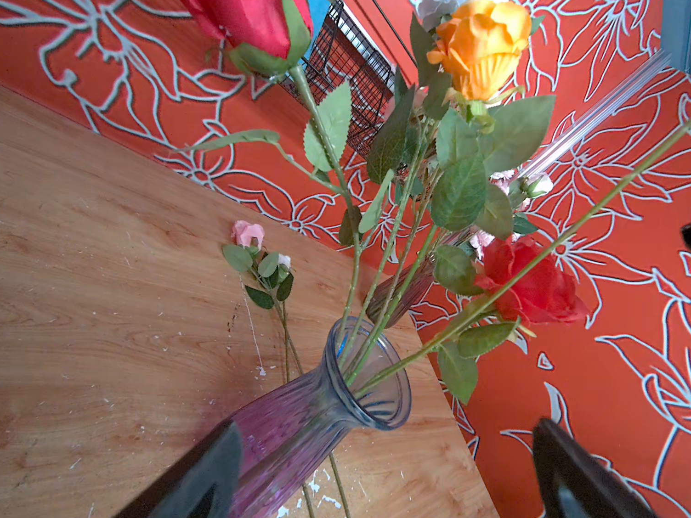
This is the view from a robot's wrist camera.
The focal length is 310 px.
Which edge of the image, left or right, should be trimmed inward to remove the red rose seen at (541, 298) while keeping the vase seen at (293, 425)?
Answer:
Right.
Would a person facing the camera see the vase seen at (293, 425) to the right of the red rose seen at (541, 298)?
Answer:
Yes.
If y counts upward from the bottom of the image, does max(y of the red rose seen at (541, 298), y of the vase seen at (293, 425)) equal the y of the red rose seen at (541, 298)?
Answer:
Yes.
